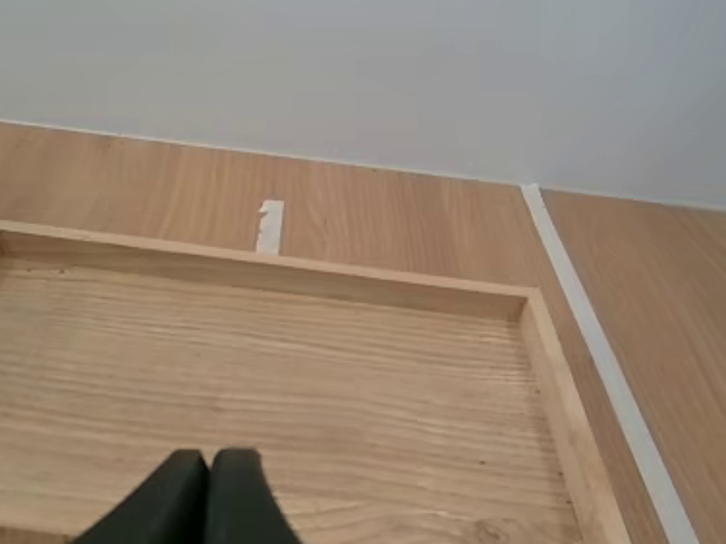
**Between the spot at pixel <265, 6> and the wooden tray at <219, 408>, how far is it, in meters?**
0.252 m

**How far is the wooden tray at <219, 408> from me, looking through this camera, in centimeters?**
28.4 cm

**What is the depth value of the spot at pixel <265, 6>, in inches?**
16.9 in

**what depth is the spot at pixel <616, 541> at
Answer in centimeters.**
24.8 cm

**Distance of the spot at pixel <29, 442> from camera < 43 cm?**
yep

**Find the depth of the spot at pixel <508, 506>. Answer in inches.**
10.7 in

